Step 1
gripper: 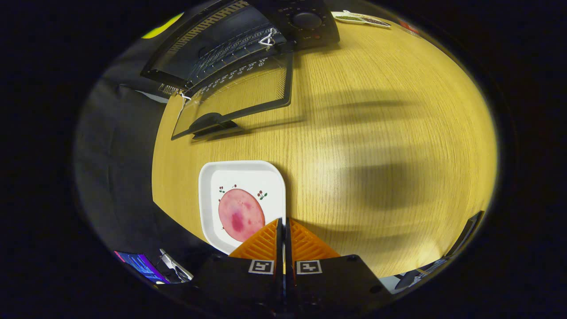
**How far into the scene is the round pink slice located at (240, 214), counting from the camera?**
16.9 cm

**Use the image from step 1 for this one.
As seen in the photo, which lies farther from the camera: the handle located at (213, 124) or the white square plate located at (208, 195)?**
The white square plate

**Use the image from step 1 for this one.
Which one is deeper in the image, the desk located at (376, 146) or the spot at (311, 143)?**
The spot at (311, 143)

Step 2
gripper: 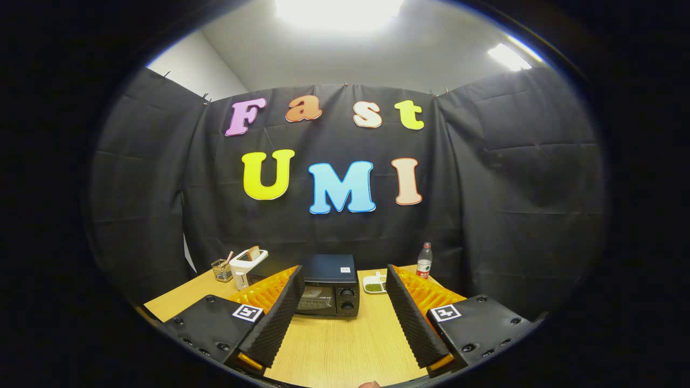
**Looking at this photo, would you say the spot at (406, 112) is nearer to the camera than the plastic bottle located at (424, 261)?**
No

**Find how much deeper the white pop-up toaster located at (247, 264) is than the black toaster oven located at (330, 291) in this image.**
9.8 cm

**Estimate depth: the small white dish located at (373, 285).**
63.3 cm

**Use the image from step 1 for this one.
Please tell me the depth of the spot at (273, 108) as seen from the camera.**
11.7 cm

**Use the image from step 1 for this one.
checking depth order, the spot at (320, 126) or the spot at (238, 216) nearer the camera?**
The spot at (320, 126)

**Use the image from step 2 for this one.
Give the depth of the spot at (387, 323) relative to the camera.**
39.5 cm

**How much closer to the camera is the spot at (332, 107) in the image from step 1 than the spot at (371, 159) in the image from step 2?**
87.5 cm

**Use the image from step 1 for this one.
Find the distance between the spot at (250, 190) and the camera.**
16.9 cm

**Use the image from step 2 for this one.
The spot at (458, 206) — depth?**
94.7 cm

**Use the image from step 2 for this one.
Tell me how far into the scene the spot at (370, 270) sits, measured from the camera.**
81.0 cm

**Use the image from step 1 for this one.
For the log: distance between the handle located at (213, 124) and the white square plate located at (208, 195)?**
12.1 cm

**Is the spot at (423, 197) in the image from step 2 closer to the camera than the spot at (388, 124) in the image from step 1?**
No

